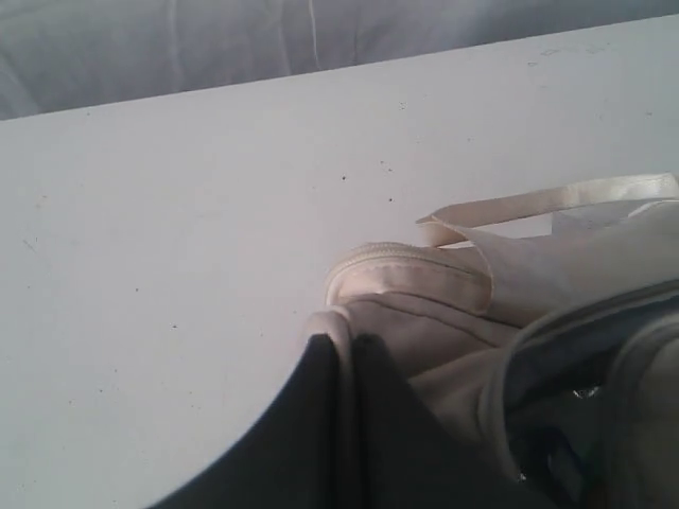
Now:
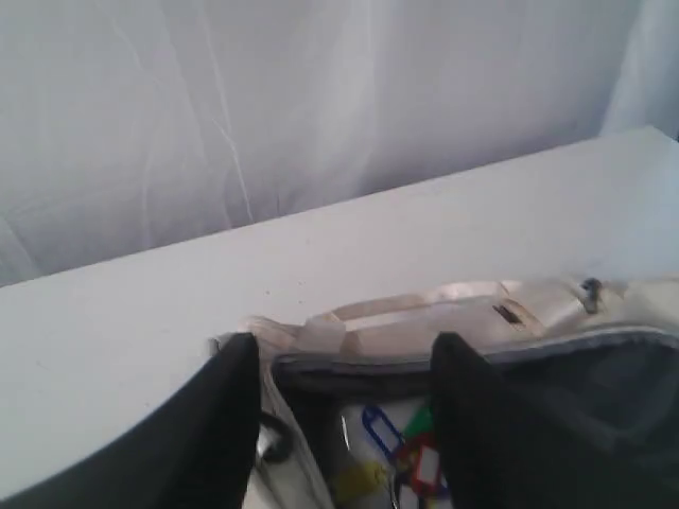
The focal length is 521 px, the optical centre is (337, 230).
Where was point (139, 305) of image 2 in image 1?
[165, 173]
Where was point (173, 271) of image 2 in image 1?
[211, 129]
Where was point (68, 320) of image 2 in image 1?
[68, 183]
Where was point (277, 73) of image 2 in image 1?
out of view
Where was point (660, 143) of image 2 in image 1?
out of view
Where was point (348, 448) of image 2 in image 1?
hidden
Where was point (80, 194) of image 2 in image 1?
out of view
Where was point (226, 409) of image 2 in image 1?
on the gripper
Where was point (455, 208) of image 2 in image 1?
[614, 76]
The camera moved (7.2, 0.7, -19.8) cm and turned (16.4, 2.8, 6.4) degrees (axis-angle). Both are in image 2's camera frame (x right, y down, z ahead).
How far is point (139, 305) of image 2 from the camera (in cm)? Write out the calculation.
Same point in image 1: (165, 173)
Lens distortion: small
With the camera's turn undone = (165, 173) rotated by (-16.4, -2.8, -6.4) degrees = (136, 345)
Disparity in y = 345 − 305 = 40 px
Pixels from centre = 345 − 230 = 115 px
Depth = (focal length × move down − pixels from centre × move ahead) ÷ disparity = (521 × 0.7 − 115 × (-19.8)) ÷ 40 = (364.7 − (-2277)) ÷ 40 = 2641.7 ÷ 40 = 66.0 cm
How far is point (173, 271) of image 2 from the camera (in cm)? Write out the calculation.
Same point in image 1: (211, 129)
Lens distortion: small
With the camera's turn undone = (211, 129) rotated by (-16.4, -2.8, -6.4) degrees = (183, 295)
Disparity in y = 295 − 271 = 24 px
Pixels from centre = 295 − 230 = 65 px
Depth = (focal length × move down − pixels from centre × move ahead) ÷ disparity = (521 × 0.7 − 65 × (-19.8)) ÷ 24 = (364.7 − (-1287)) ÷ 24 = 1651.7 ÷ 24 = 68.8 cm
